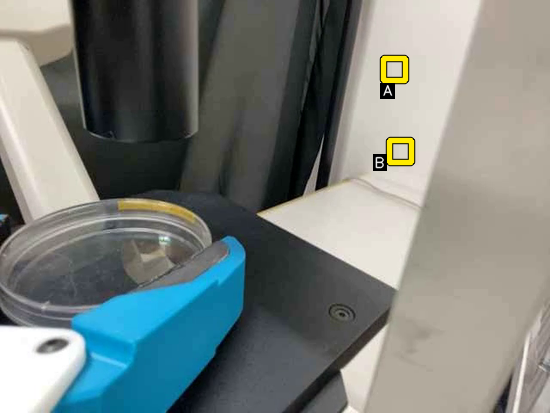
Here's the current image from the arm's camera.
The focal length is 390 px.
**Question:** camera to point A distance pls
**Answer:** Its depth is about 843 millimeters.

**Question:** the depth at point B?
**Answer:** Maybe 878 millimeters.

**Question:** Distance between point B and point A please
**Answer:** About 179 millimeters, straight-line.

